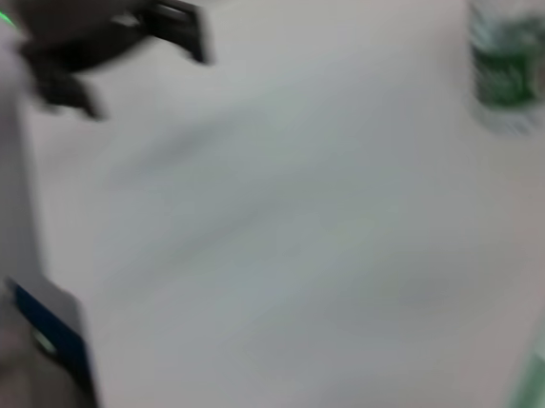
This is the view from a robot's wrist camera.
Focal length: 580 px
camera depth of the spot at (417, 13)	56.8 cm
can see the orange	false
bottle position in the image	(512, 64)
